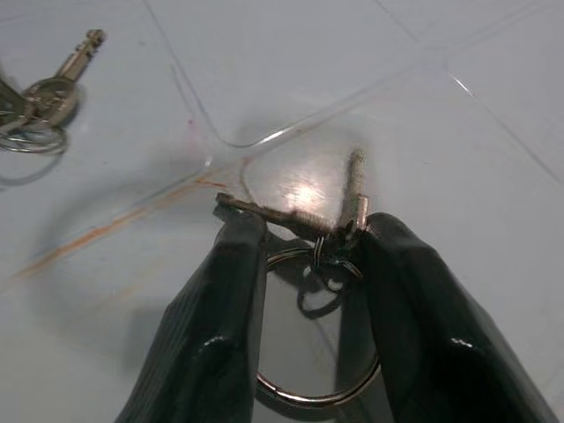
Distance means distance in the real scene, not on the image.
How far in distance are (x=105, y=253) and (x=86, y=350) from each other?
26 millimetres

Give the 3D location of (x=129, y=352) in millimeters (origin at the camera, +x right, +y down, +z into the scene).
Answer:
(-38, 35, 89)

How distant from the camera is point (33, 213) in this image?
0.346 feet

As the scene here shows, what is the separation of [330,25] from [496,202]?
4.02 inches

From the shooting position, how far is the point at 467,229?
11.2 cm

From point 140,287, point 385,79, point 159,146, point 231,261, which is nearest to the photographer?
point 231,261

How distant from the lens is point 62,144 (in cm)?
11.7

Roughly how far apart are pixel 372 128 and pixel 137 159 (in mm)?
82

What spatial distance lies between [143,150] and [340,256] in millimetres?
73

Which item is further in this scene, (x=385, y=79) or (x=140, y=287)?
(x=385, y=79)

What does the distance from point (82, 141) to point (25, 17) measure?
7.2 cm

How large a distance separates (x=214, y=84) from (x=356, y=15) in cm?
7.9

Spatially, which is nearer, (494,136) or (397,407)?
(397,407)

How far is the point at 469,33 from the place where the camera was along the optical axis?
16.5cm

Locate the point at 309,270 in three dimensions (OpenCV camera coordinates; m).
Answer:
(0.008, 0.017, 0.103)

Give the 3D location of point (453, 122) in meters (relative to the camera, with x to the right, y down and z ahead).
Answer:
(0.065, -0.033, 0.135)

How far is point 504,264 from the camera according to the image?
0.107 meters

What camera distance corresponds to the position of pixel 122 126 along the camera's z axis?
12.3cm

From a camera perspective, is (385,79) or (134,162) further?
(385,79)

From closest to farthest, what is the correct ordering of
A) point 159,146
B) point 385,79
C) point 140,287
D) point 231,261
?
point 231,261
point 140,287
point 159,146
point 385,79

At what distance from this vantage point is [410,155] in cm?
12.5

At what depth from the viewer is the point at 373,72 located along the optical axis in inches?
5.75

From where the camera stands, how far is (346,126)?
13.0cm
